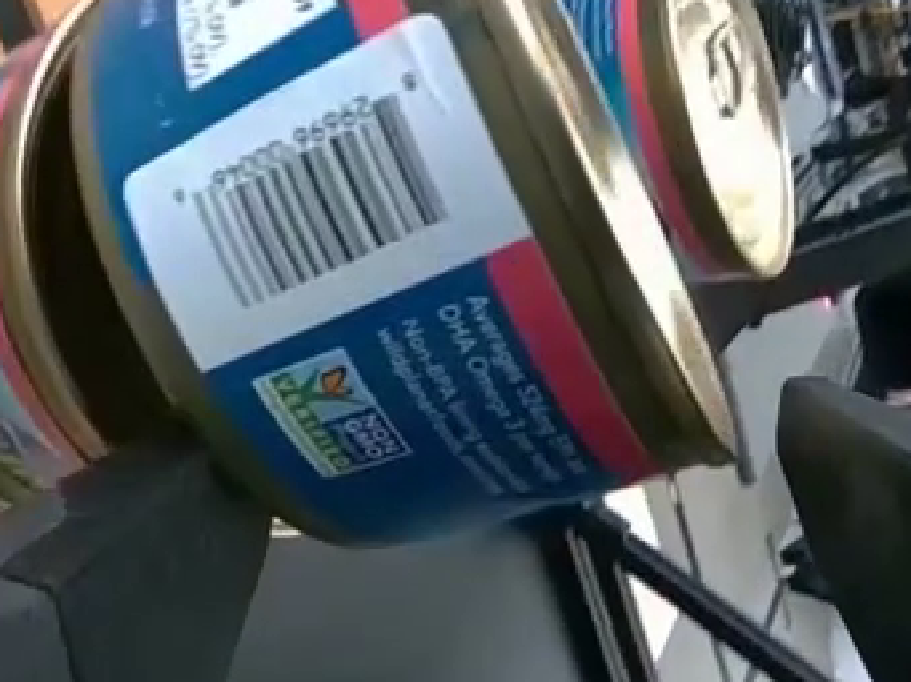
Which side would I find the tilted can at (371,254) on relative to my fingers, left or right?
left
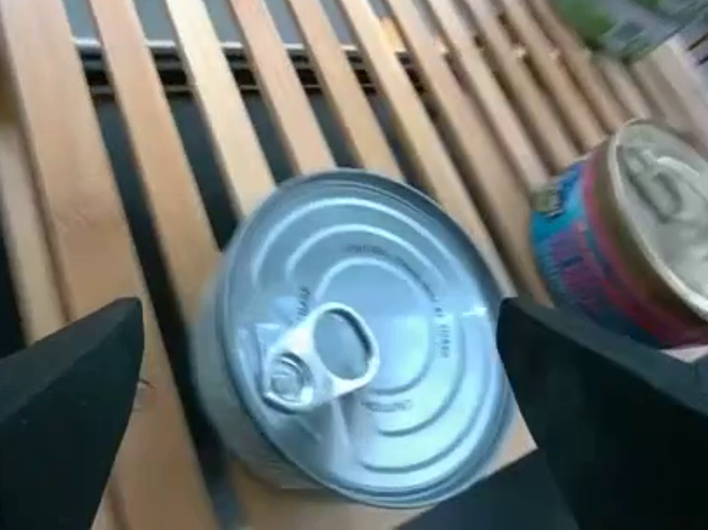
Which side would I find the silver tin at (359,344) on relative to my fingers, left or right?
right
